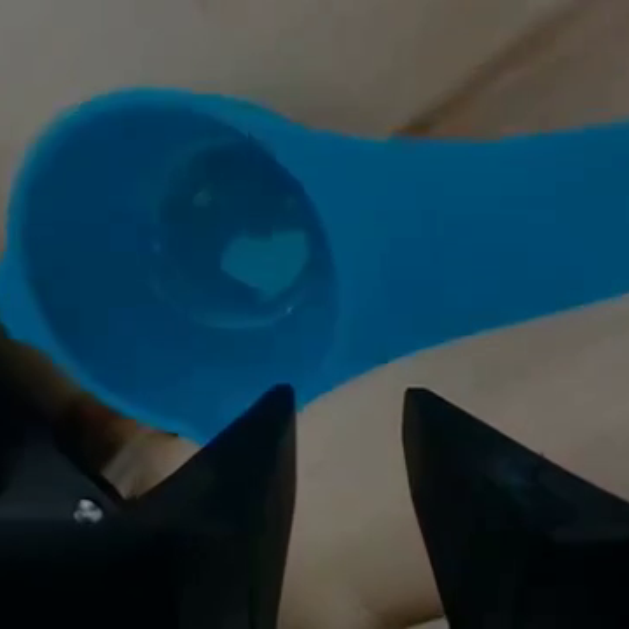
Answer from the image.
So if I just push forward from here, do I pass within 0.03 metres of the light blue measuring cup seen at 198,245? No.
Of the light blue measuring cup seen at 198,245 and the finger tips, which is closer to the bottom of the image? The finger tips.
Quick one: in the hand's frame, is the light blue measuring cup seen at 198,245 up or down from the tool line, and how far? 0.025 metres up.
